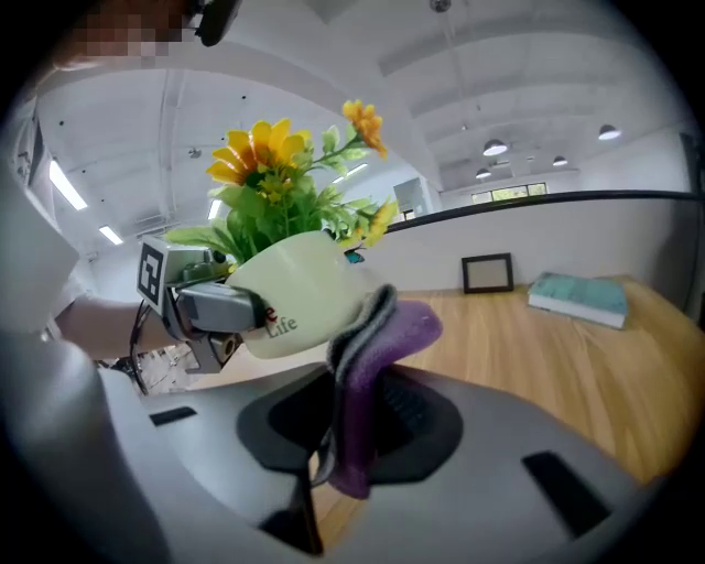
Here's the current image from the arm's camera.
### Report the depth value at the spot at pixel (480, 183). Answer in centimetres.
429.7 centimetres

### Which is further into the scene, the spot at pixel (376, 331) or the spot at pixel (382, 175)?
the spot at pixel (382, 175)

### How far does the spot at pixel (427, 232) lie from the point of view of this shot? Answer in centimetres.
51.8 centimetres

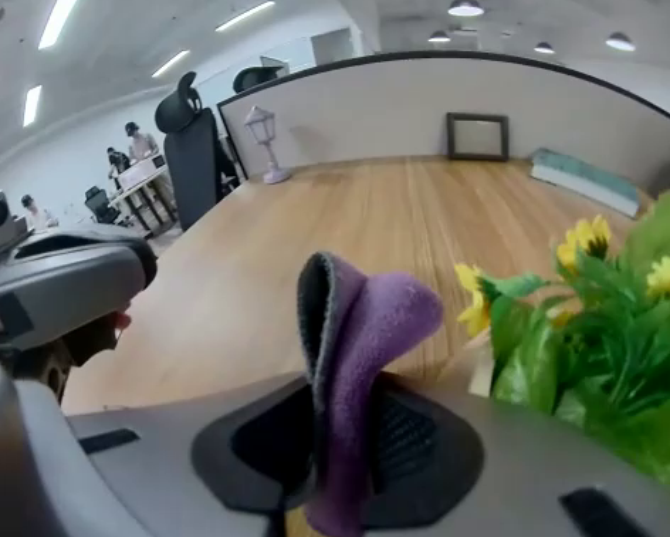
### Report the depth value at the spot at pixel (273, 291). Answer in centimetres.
23.8 centimetres

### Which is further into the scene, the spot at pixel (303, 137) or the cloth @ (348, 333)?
the spot at pixel (303, 137)

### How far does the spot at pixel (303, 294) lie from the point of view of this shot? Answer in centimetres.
9.9 centimetres

